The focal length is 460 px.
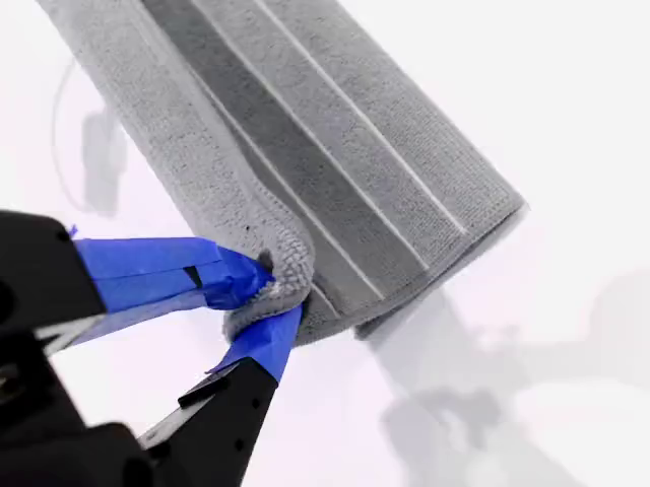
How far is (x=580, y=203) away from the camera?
163 millimetres

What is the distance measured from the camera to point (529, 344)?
17.0cm

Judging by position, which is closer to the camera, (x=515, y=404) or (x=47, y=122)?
(x=515, y=404)

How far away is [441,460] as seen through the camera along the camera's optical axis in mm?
182

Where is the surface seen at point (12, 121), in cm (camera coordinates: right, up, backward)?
(-22.7, 8.7, -33.0)

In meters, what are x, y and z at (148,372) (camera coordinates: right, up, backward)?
(-0.101, -0.073, -0.258)

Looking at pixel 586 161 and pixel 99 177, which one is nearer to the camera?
pixel 586 161

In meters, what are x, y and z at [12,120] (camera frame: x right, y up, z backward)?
(-0.227, 0.088, -0.330)

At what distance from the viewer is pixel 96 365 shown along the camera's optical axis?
28.1cm

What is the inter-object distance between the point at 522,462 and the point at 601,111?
128 millimetres

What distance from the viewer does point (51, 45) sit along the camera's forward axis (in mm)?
295

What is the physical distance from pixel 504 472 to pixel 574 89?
0.459 feet

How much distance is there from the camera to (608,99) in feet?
0.502

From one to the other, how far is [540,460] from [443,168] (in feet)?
0.369

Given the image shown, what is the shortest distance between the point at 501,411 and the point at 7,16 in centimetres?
38.6

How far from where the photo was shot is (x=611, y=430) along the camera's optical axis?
0.159 metres

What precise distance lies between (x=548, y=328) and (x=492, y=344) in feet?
0.068

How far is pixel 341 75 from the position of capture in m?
0.187

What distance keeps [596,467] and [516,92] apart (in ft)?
0.440

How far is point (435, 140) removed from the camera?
0.177m
